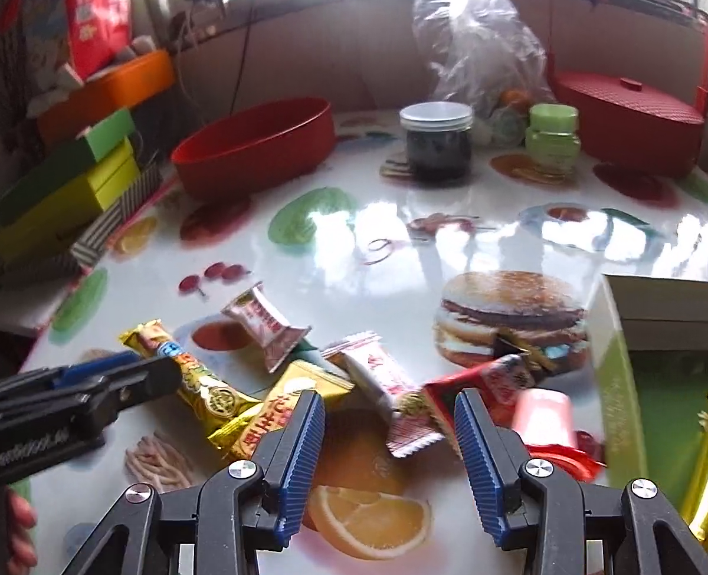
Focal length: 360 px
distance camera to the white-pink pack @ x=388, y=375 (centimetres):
16.4
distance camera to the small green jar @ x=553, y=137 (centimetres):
28.8
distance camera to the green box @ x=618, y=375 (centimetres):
12.5
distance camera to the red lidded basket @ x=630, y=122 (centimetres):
27.2
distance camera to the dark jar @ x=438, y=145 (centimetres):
31.6
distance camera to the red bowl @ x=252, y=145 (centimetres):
34.4
